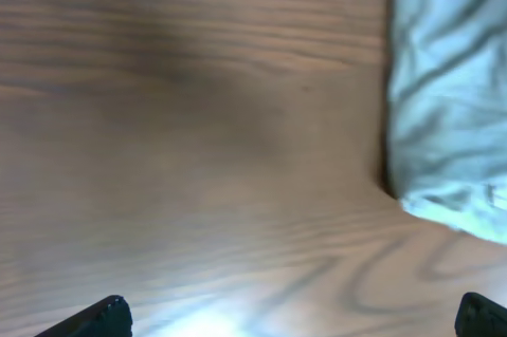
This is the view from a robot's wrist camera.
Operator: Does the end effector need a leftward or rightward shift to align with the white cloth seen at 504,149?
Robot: right
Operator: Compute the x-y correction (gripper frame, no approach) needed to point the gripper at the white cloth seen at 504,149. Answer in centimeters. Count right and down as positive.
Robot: 21.9, 4.2
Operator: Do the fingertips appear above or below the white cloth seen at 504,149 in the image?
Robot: below
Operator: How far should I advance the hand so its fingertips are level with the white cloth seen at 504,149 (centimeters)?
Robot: 25.7
